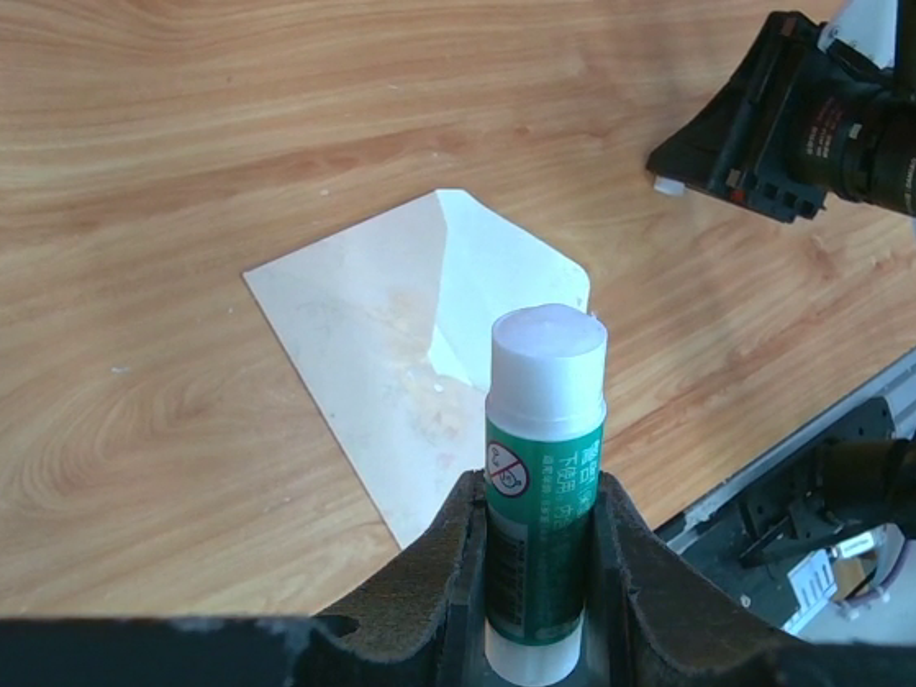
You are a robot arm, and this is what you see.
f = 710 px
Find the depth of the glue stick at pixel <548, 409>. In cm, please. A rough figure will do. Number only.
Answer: 10
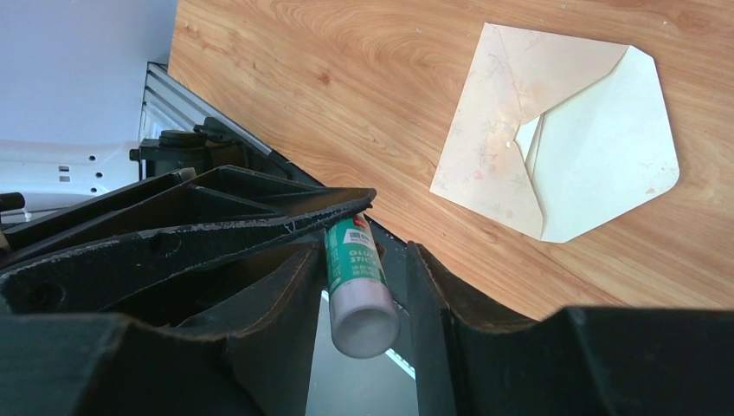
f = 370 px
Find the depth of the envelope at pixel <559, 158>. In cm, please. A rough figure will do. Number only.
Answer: 30
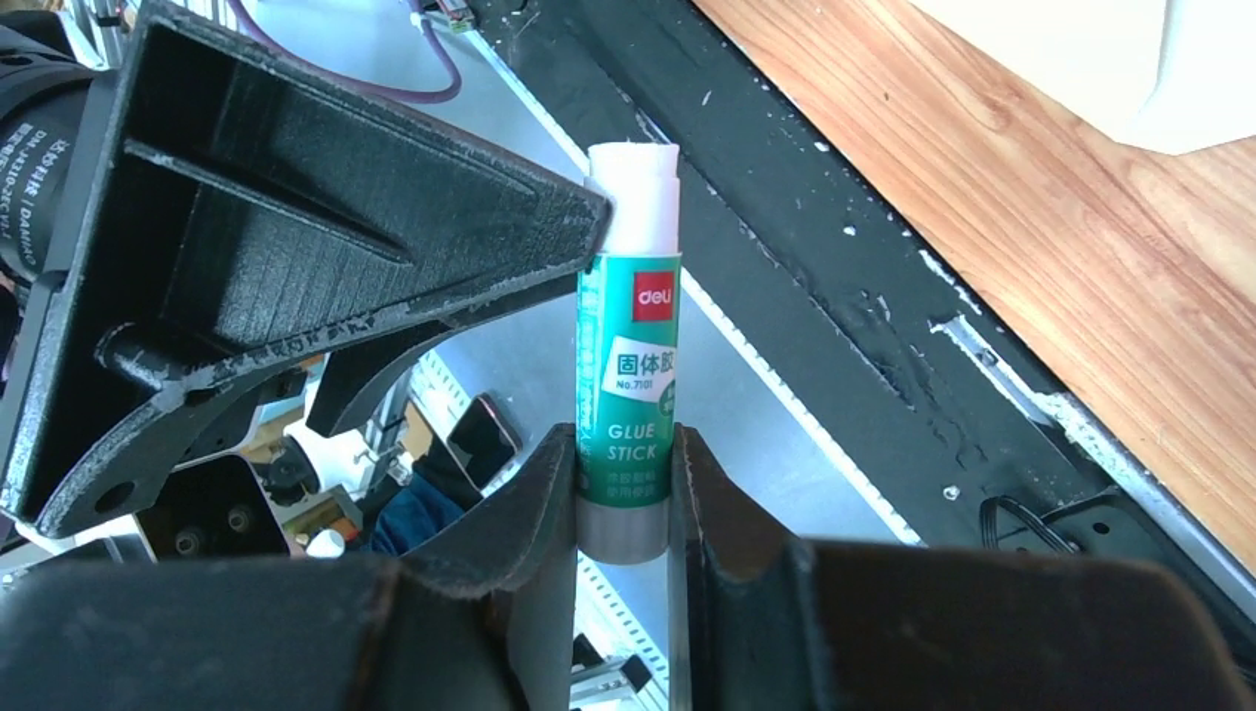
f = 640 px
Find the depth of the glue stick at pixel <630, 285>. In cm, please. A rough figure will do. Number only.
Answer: 11
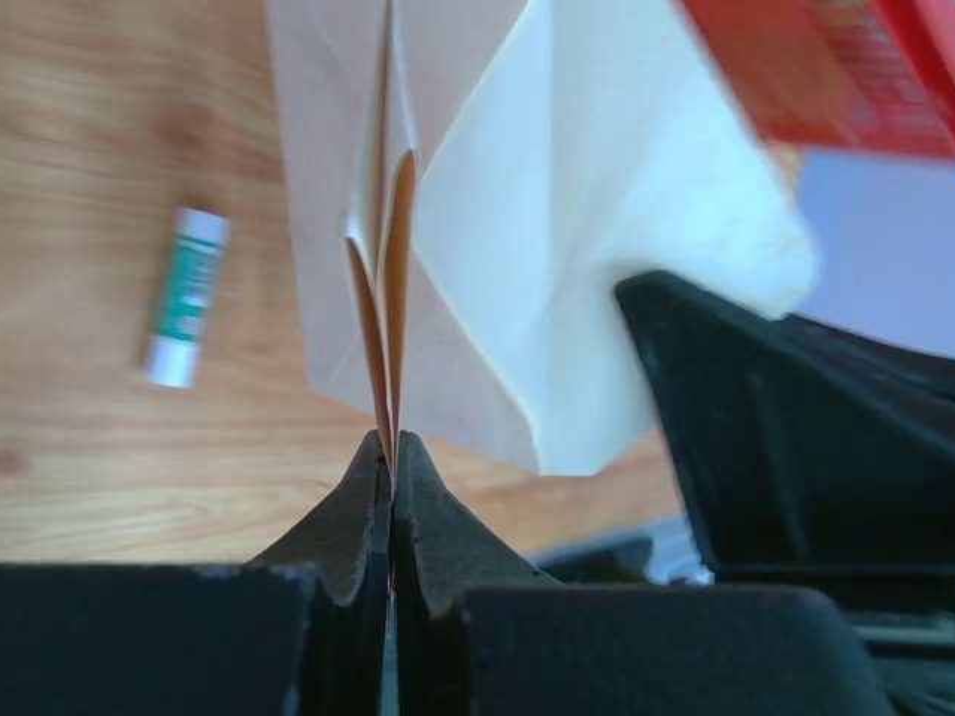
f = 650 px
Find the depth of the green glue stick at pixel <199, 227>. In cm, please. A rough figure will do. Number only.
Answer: 29
